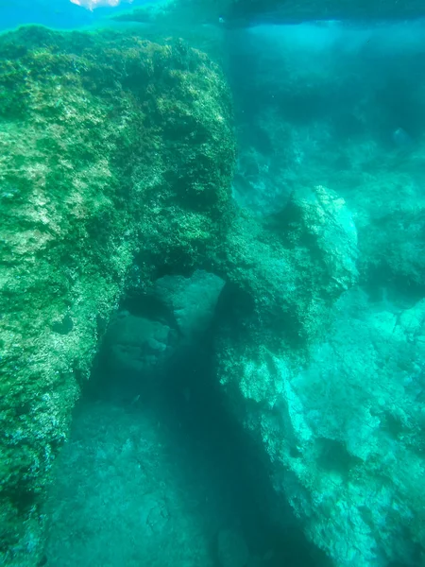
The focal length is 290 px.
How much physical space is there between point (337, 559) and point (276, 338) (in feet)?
9.38

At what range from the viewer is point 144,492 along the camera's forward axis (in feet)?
16.4

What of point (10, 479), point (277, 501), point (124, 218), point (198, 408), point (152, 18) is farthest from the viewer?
point (152, 18)

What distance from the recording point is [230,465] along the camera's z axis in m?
5.59

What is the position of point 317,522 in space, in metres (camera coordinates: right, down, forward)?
(1.42, 3.22, 3.97)

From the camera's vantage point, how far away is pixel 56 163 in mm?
2754

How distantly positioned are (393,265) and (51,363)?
5.78m

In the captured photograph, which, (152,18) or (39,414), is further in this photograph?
(152,18)

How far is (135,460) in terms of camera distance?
5.17 metres

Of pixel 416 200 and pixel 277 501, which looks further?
pixel 416 200

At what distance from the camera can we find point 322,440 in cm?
439

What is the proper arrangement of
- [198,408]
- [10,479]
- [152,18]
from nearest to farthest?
[10,479] < [198,408] < [152,18]

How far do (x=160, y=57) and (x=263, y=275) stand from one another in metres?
3.63

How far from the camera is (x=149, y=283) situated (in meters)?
3.75

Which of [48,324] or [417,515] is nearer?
[48,324]

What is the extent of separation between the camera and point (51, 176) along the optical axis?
266cm

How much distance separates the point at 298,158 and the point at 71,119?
6.65 meters

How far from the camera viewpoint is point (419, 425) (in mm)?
4352

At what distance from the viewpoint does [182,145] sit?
364 centimetres

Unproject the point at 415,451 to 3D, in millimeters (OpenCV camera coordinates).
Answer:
(2933, 2427, 4258)

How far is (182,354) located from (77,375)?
9.30ft

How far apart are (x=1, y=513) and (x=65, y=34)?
9463mm

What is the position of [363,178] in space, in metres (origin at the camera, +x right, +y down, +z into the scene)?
(3.69, -2.58, 7.20)
